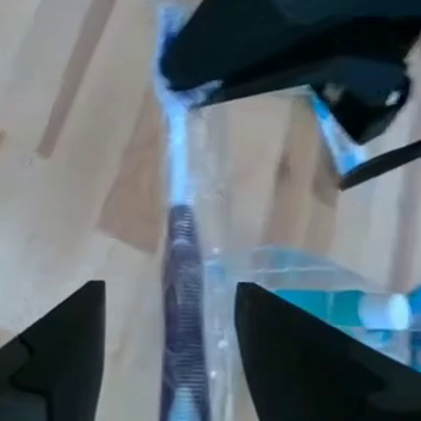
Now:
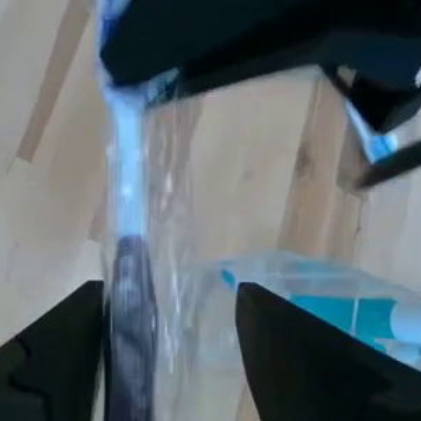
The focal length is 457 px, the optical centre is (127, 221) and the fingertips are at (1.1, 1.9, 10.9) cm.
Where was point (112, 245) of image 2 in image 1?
[164, 213]
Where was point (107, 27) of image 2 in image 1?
[167, 42]
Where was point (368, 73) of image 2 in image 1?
[355, 92]
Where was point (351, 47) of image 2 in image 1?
[348, 70]
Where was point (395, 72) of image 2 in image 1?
[375, 92]
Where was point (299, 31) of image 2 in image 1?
[305, 57]
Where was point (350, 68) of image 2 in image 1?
[335, 88]
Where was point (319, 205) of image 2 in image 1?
[297, 208]
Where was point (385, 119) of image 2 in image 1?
[363, 132]
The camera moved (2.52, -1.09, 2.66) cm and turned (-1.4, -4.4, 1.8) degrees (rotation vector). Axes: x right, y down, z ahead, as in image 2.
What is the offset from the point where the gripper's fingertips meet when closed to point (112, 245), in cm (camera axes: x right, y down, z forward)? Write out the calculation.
Match in image 1: (164, 213)
Lens distortion: small
With the camera's turn undone = (164, 213) rotated by (1.4, 4.4, -1.8) degrees = (199, 200)
Shift in x = 199 - 112 = 87 px
Pixels from centre = 199 - 127 = 72 px
Depth = (focal length * move right - pixels from centre * move ahead) / shift = (457 * 2.52 - 72 * 2.66) / 87 = (1151.64 - 191.52) / 87 = 960.12 / 87 = 11.0 cm
Right of the camera = (x - centre x) * depth / focal length = (112 - 127) * 11.0 / 457 = -0.4 cm
Down from the camera = (y - centre y) * depth / focal length = (245 - 221) * 11.0 / 457 = 0.6 cm
Offset = (right, down, depth) - fingertips = (-0.4, 0.6, 11.0) - (1.1, 1.9, 10.9) = (-1.5, -1.3, 0.1) cm
Between the fingers? maybe
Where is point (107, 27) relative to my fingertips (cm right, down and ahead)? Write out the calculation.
Match in image 1: (167, 42)
Lens distortion: small
With the camera's turn undone = (167, 42) rotated by (1.4, 4.4, -1.8) degrees = (197, 25)
Shift in x = 197 - 107 = 90 px
Pixels from centre = 197 - 127 = 70 px
Depth = (focal length * move right - pixels from centre * move ahead) / shift = (457 * 2.52 - 70 * 2.66) / 90 = (1151.64 - 186.2) / 90 = 965.44 / 90 = 10.7 cm
Right of the camera = (x - centre x) * depth / focal length = (107 - 127) * 10.7 / 457 = -0.5 cm
Down from the camera = (y - centre y) * depth / focal length = (27 - 221) * 10.7 / 457 = -4.5 cm
Offset = (right, down, depth) - fingertips = (-0.5, -4.5, 10.7) - (1.1, 1.9, 10.9) = (-1.6, -6.4, -0.2) cm
Between the fingers? no
